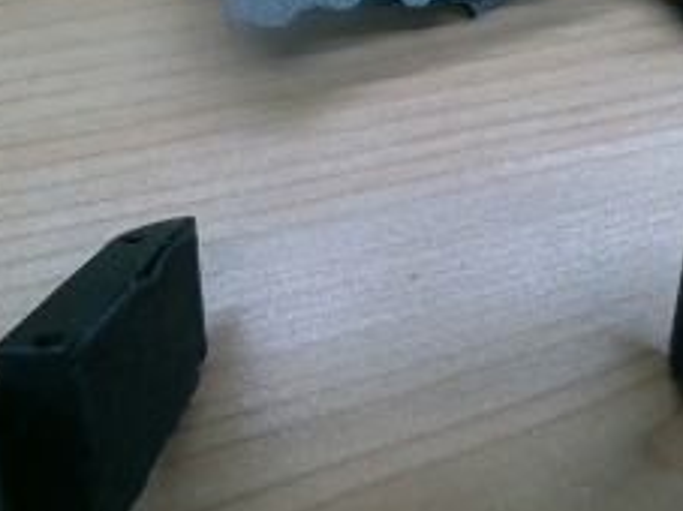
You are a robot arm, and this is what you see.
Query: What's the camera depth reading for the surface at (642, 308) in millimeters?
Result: 105
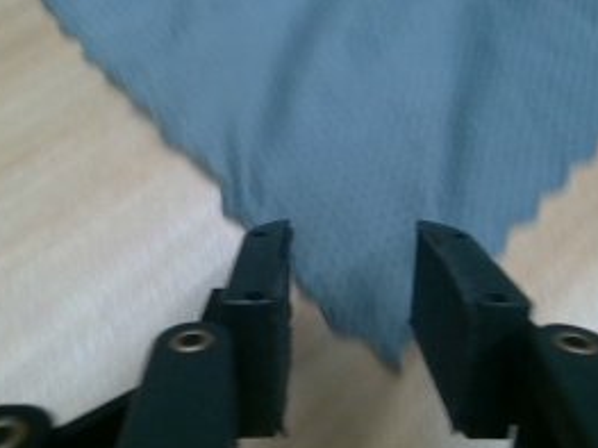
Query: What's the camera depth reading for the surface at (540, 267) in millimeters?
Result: 153
